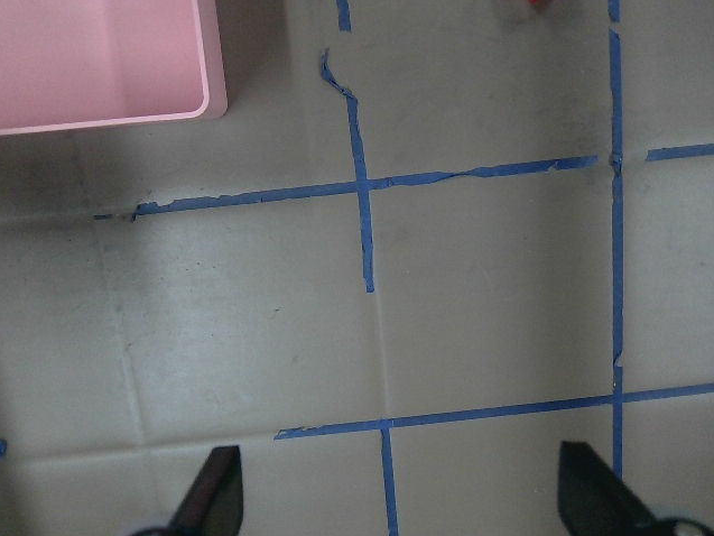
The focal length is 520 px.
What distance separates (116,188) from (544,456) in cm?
49.8

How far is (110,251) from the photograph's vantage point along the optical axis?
491mm

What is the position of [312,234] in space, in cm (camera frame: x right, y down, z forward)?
(-4.2, -3.1, 49.1)

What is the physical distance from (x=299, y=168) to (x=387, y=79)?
0.11 metres

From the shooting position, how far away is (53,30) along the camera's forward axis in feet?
1.47

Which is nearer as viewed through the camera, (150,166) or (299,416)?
(150,166)

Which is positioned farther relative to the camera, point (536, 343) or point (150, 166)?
point (536, 343)

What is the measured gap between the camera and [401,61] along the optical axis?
1.515ft

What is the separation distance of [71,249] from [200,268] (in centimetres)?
12.1

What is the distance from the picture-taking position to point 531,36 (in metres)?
0.46

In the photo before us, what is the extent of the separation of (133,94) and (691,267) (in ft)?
1.78

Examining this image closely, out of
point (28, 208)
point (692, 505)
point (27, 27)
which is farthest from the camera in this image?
point (692, 505)

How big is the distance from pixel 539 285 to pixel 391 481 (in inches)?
9.91

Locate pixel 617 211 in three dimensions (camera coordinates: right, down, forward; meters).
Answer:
(0.246, -0.054, 0.491)

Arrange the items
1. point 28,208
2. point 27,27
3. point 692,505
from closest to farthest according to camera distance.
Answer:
1. point 27,27
2. point 28,208
3. point 692,505

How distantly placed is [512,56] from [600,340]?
284mm

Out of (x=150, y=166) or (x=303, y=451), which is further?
(x=303, y=451)

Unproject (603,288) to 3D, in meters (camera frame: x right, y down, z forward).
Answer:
(0.240, 0.020, 0.506)

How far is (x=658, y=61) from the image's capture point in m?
0.47

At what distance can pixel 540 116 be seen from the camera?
0.47 metres

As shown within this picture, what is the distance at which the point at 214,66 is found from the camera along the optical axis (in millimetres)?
416

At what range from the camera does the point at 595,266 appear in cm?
50.1

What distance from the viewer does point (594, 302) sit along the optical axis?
1.668 feet
